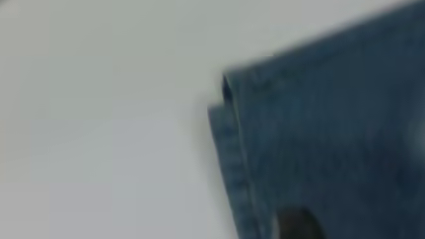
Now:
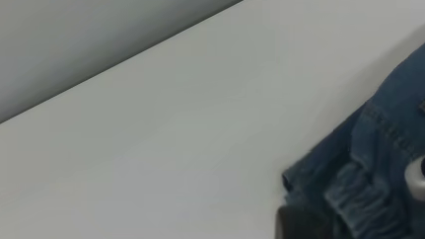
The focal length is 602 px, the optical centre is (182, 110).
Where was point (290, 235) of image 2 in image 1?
on the gripper
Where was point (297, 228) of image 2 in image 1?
on the gripper
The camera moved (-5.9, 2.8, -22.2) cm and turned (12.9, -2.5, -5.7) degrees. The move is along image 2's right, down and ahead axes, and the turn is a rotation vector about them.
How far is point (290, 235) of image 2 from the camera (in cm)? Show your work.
Match in image 1: it moves with the camera, so can't triangulate
Depth ≈ 11.1 cm
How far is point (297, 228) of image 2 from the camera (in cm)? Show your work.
Match in image 1: it moves with the camera, so can't triangulate
Depth ≈ 11.3 cm
